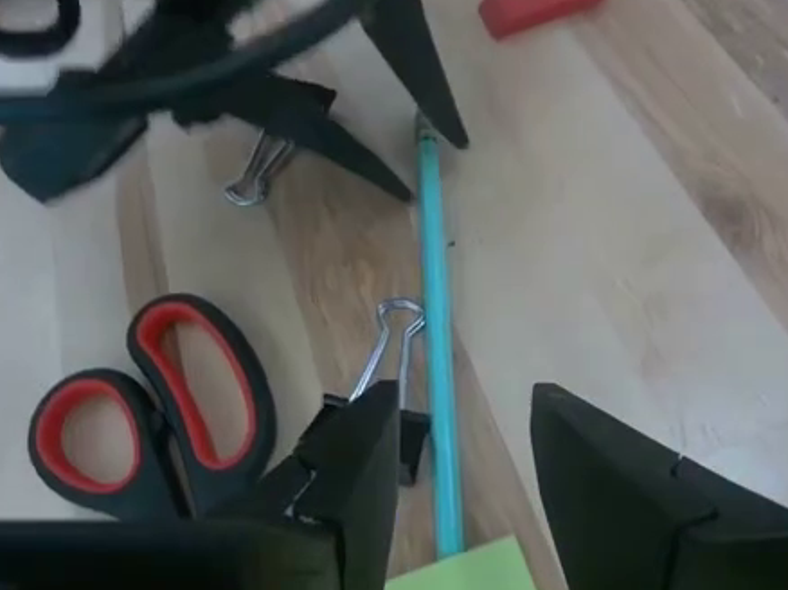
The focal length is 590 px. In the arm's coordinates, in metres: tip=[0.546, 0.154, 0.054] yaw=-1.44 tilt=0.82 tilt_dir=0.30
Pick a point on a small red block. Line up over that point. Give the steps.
Small red block: pixel (540, 6)
Where the gripper would land: (490, 465)
Gap right in the image: about 0.031 m
Gap up in the image: about 0.177 m
Image right, in the arm's axes = (cos(yaw), sin(yaw)) = (cos(-1.44), sin(-1.44)) = (0.130, -0.991)
Image up, in the arm's axes = (-sin(yaw), cos(yaw)) = (0.991, 0.130)
Move = gap right * image right + gap up * image up = 0.031 * (0.130, -0.991) + 0.177 * (0.991, 0.130) = (0.179, -0.008) m
Target = tip + move = (0.546, 0.154) + (0.179, -0.008) = (0.725, 0.146) m
Length of the move = sqrt(0.179^2 + (-0.008)^2) = 0.179 m
Lined up before moving (within 0.02 m)? 0.179 >= 0.02, so no
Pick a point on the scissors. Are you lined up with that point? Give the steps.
Scissors: pixel (148, 497)
Where the gripper would land: (490, 465)
Gap right in the image: about -0.101 m
Gap up in the image: about -0.008 m
Image right, in the arm's axes = (cos(yaw), sin(yaw)) = (cos(-1.44), sin(-1.44)) = (0.130, -0.991)
Image up, in the arm's axes = (-sin(yaw), cos(yaw)) = (0.991, 0.130)
Move = gap right * image right + gap up * image up = -0.101 * (0.130, -0.991) + (-0.008) * (0.991, 0.130) = (-0.021, 0.099) m
Target = tip + move = (0.546, 0.154) + (-0.021, 0.099) = (0.525, 0.253) m
Length of the move = sqrt((-0.021)^2 + 0.099^2) = 0.101 m
Lined up (within 0.02 m)? 0.101 >= 0.02, so no
